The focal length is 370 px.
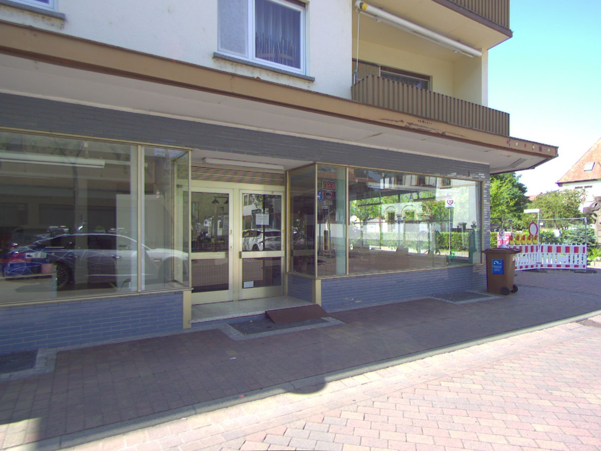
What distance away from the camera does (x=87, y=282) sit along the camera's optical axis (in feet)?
37.2

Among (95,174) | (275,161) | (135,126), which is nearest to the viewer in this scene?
(135,126)

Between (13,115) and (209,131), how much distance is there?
248 centimetres

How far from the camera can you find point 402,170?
8.13 metres

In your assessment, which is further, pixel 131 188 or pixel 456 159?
pixel 456 159

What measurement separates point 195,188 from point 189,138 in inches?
51.7

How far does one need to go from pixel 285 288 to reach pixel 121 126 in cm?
433

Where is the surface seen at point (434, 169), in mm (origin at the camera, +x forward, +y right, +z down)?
(8755, 3134, -1250)

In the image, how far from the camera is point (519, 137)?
796cm

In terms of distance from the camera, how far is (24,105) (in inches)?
179

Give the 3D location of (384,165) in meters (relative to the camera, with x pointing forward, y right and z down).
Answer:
(7.87, 1.77, -1.22)

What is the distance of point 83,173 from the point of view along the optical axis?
316 inches

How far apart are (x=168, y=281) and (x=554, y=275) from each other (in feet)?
39.6

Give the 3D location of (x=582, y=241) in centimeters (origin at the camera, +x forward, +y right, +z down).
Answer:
(1871, 1390, 78)

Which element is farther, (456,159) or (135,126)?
(456,159)

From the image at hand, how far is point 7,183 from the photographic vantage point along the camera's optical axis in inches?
423

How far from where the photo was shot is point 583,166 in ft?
164

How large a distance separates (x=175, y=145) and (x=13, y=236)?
8651mm

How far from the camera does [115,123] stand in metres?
5.10

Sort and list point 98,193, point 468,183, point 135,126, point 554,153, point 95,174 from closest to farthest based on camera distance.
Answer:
point 135,126, point 95,174, point 554,153, point 468,183, point 98,193

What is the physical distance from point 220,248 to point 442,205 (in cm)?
1855

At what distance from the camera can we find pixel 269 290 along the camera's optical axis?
7.78 m
